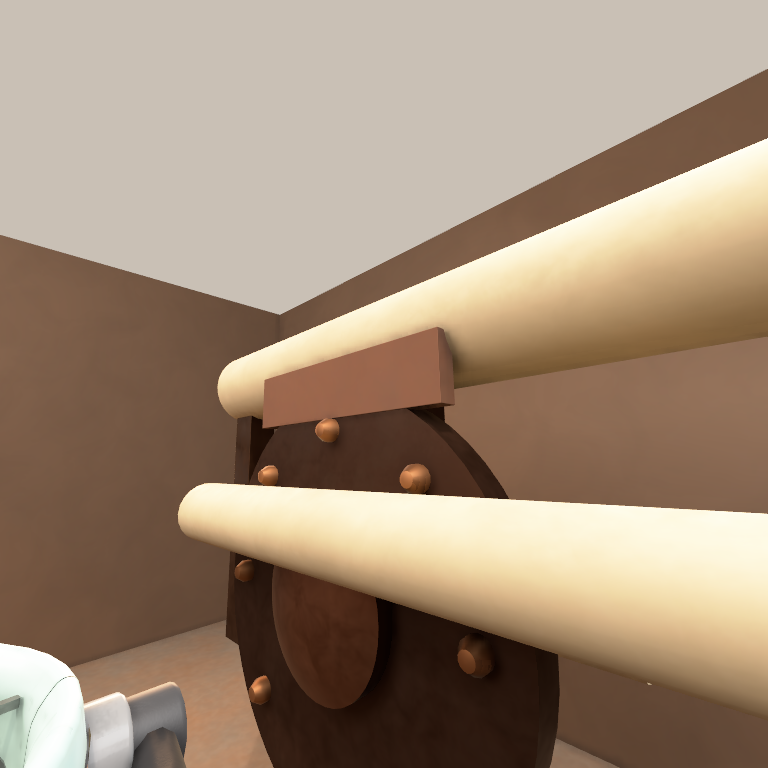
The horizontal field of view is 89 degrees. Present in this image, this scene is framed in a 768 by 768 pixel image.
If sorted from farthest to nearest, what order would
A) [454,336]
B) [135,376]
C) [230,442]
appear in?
[230,442]
[135,376]
[454,336]

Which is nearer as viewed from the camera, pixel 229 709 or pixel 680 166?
pixel 680 166

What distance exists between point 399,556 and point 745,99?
2.303 meters

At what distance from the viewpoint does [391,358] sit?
0.882 m

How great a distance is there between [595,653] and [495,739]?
352mm

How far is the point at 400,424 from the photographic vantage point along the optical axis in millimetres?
844

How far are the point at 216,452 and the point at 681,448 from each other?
324.9 centimetres

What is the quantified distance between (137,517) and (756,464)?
11.853 ft

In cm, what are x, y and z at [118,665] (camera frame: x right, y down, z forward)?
(-173.0, 183.4, 253.5)

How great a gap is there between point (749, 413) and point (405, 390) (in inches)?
58.92

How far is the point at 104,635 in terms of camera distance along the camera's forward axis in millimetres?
2668

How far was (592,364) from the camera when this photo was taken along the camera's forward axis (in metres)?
0.734

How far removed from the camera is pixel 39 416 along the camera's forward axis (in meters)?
2.596

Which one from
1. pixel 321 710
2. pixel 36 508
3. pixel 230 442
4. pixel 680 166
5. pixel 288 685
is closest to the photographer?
pixel 321 710

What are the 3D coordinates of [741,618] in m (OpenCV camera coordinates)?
(0.300, 0.197, 0.327)

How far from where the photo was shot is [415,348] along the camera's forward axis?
835mm

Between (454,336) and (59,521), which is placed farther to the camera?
(59,521)

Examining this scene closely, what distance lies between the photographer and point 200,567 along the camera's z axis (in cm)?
316.6

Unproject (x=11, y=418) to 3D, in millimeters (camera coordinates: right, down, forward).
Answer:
(-2391, 221, 2497)

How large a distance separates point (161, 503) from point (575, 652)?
3.313 meters

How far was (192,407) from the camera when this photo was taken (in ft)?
10.855

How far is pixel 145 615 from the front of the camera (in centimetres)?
285.2

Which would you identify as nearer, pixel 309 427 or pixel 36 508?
pixel 309 427
